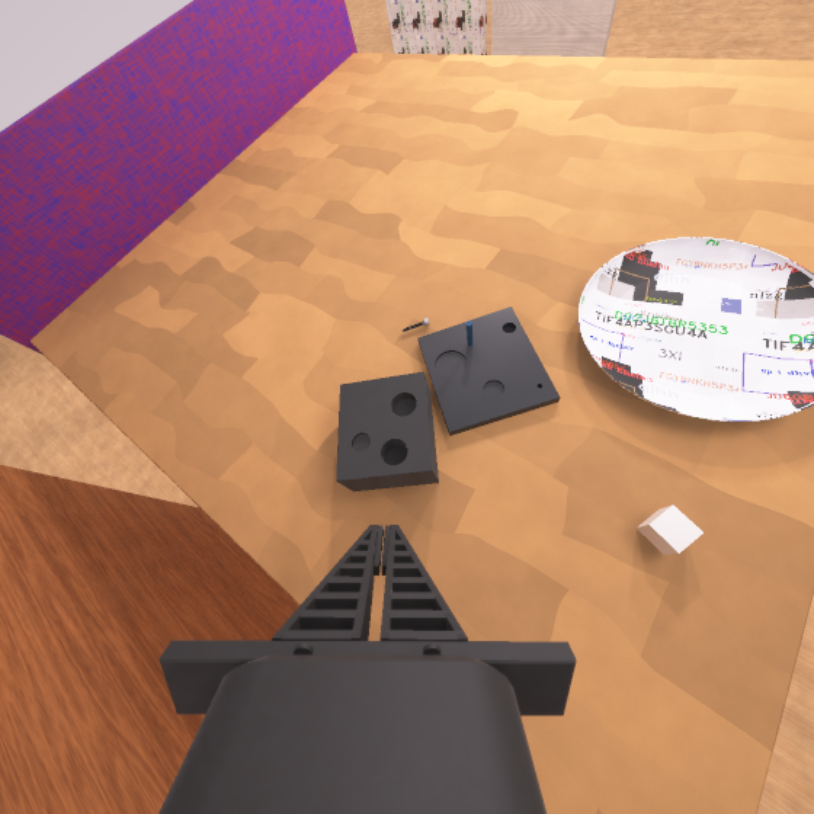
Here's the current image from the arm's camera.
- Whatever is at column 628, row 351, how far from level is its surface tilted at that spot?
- about 1 degree
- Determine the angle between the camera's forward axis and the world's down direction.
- about 28 degrees
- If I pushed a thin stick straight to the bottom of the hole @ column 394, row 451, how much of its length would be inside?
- about 2 cm
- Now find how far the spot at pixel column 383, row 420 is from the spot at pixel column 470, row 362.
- about 12 cm
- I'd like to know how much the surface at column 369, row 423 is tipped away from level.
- about 0 degrees
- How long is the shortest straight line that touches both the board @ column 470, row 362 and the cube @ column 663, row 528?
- about 12 cm
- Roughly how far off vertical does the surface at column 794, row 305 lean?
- about 69 degrees
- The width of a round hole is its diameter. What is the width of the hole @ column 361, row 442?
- about 2 cm
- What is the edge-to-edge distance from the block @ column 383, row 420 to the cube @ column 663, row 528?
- about 17 cm
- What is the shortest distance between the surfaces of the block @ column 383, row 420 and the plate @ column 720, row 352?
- about 16 cm
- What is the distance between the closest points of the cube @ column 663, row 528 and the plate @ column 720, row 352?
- about 8 cm
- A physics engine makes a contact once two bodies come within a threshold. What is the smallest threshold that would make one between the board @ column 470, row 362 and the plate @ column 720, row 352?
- about 4 cm
